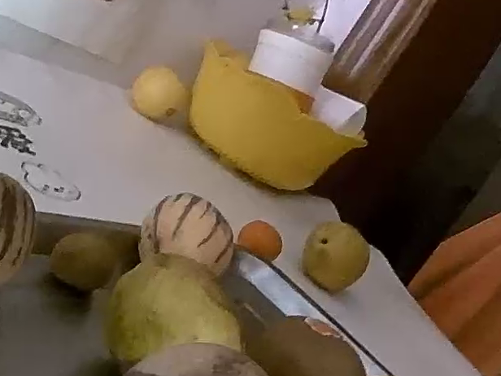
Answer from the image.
1. Imagine showing someone this image flipped left-to-right; which object would they see farther left, the pale yellow fruit at (160,96) or the small fruit at (337,254)?
the small fruit
2. Would the small fruit at (337,254) sit on the left once the photo is rotated through 180 degrees?
yes
3. If the image were mirrored left to right before planning, on which side, left or right, would the pale yellow fruit at (160,96) appear?
right
